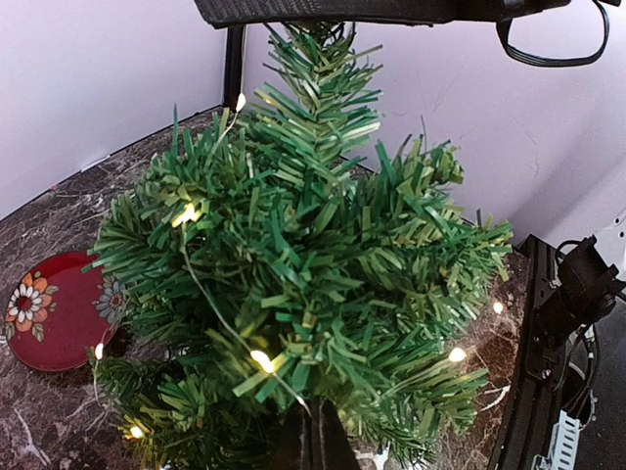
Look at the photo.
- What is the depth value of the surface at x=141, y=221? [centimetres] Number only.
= 12.1
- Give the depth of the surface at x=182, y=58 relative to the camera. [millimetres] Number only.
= 584
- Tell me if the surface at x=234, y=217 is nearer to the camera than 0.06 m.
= no
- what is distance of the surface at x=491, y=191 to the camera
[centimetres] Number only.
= 55.0
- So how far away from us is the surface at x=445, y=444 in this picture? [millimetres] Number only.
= 269
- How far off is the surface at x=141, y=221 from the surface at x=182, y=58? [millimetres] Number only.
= 611
